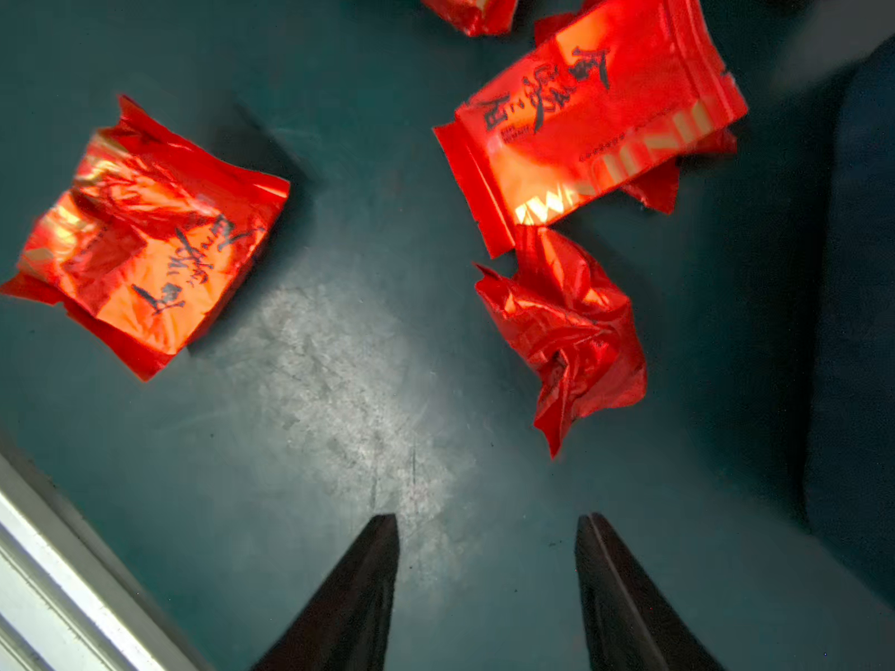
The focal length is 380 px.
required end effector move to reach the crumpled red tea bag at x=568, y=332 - Right by 3 centimeters, up by 3 centimeters, forward by 6 centimeters.
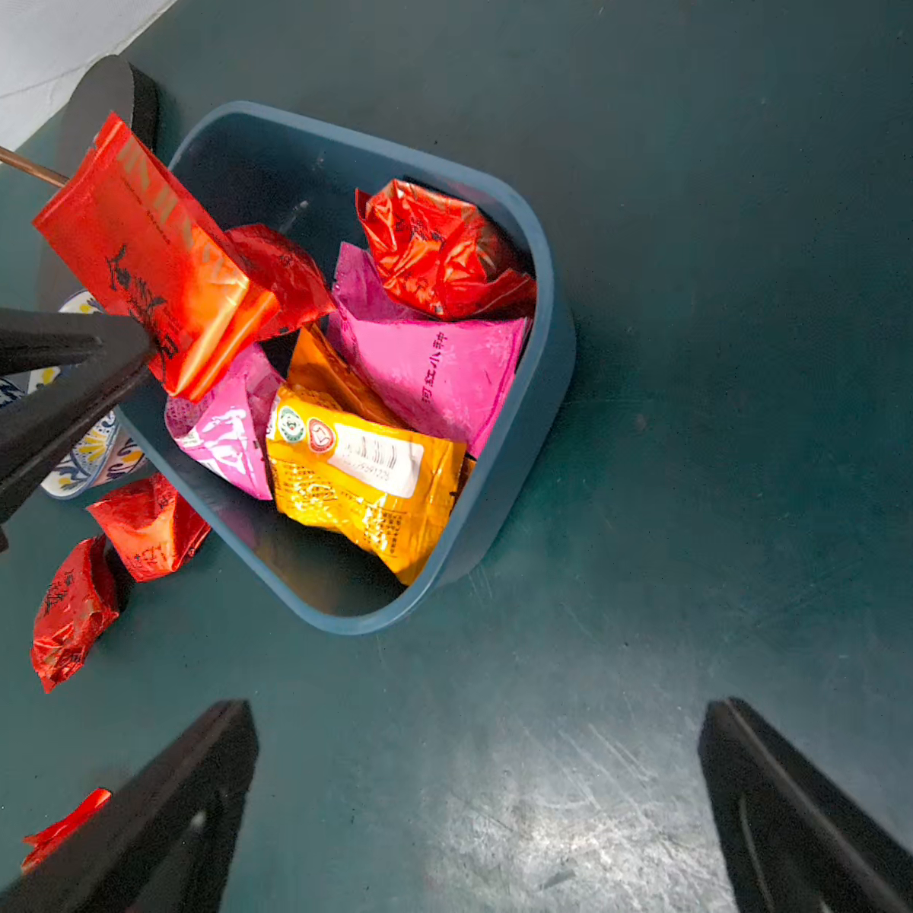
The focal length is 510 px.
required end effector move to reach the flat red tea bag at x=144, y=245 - Left by 11 centimeters, up by 7 centimeters, forward by 13 centimeters.
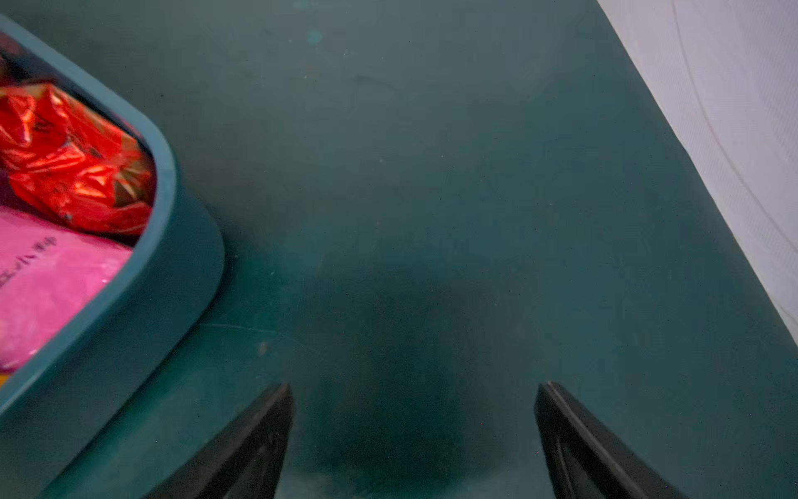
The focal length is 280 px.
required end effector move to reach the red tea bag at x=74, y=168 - Left by 13 centimeters, up by 6 centimeters, forward by 5 centimeters.
